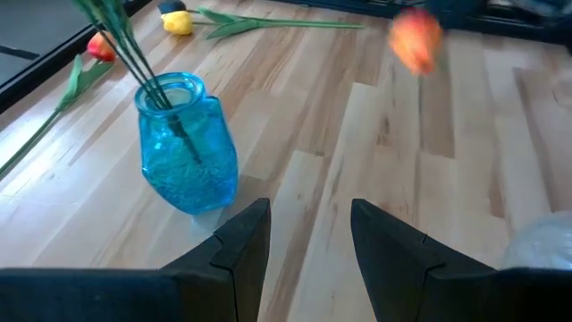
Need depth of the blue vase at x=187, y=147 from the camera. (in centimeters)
21.0 centimeters.
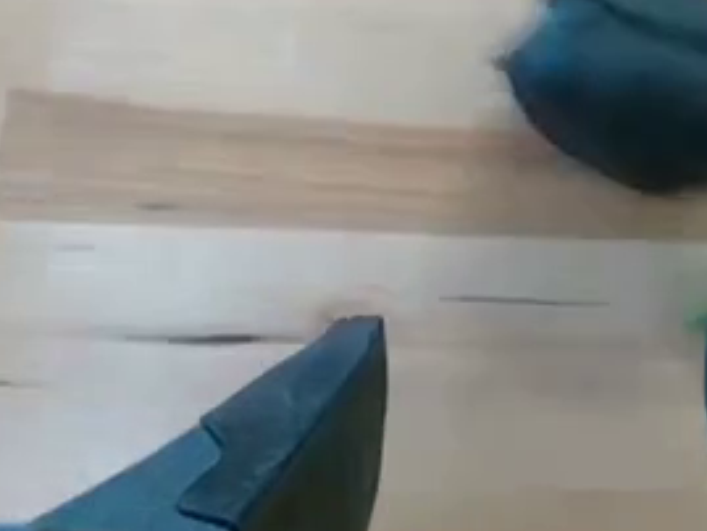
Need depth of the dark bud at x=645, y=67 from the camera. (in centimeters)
13.6 centimeters.
